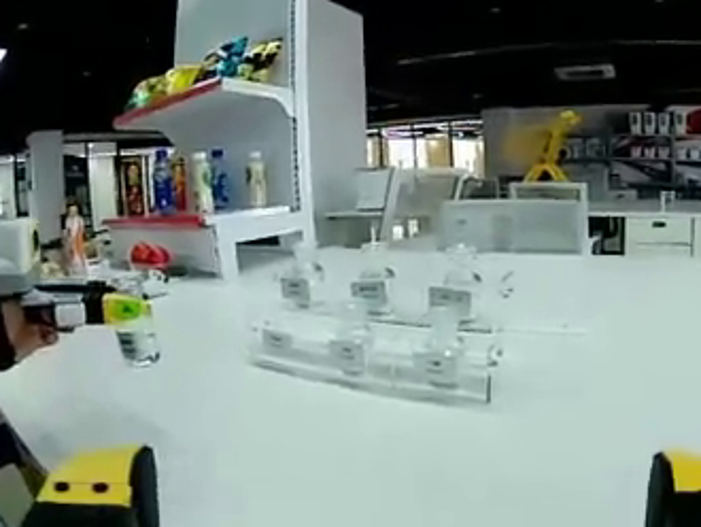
1. Please report the distance between the lens and the spot at (277, 249).
164.7 centimeters.
2. Please report the distance between the lens and the bottle at (137, 343).
42.8 centimeters.
3. Please report the distance between the lens and the rack at (379, 362).
51.5 centimeters.
